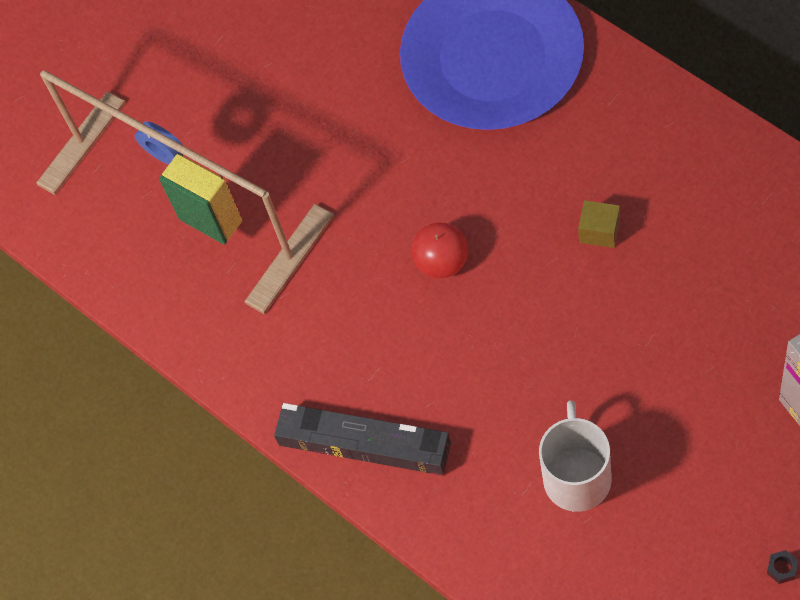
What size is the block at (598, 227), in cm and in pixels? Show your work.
Real size ~ 5.2 cm
Opposite edges: (596, 244), (602, 203)
Size in pixels = sqrt((602 - 596)**2 + (244 - 203)**2) = 41 px
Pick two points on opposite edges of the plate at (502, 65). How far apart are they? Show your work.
Real size ~ 23.5 cm
Opposite edges: (401, 65), (580, 65)
Size in pixels = 580 - 401 = 179 px
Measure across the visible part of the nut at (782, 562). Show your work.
Real size ~ 4.0 cm
Opposite edges: (779, 583), (785, 550)
Size in pixels = sqrt((785 - 779)**2 + (583 - 550)**2) = 34 px
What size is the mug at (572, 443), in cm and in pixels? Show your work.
Real size ~ 13.0 cm
Opposite edges: (567, 402), (582, 510)
Size in pixels = sqrt((582 - 567)**2 + (510 - 402)**2) = 109 px
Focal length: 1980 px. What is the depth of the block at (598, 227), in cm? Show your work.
Depth = focal length * real size / size in pixels = 1980 * 5.2 / 41 = 251.1 cm
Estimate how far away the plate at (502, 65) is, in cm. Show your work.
Depth = focal length * real size / size in pixels = 1980 * 23.5 / 179 = 259.9 cm
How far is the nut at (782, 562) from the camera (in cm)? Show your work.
Depth = focal length * real size / size in pixels = 1980 * 4.0 / 34 = 232.9 cm
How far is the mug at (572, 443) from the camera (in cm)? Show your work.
Depth = focal length * real size / size in pixels = 1980 * 13.0 / 109 = 236.1 cm
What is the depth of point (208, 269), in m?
2.54
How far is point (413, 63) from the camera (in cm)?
261.1
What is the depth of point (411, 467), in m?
2.39
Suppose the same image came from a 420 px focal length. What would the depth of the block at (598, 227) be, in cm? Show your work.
Depth = focal length * real size / size in pixels = 420 * 5.2 / 41 = 53.3 cm
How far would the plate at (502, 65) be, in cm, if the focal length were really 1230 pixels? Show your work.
Depth = focal length * real size / size in pixels = 1230 * 23.5 / 179 = 161.5 cm
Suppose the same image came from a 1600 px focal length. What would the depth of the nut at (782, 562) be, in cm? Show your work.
Depth = focal length * real size / size in pixels = 1600 * 4.0 / 34 = 188.2 cm
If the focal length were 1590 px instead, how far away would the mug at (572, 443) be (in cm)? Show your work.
Depth = focal length * real size / size in pixels = 1590 * 13.0 / 109 = 189.6 cm
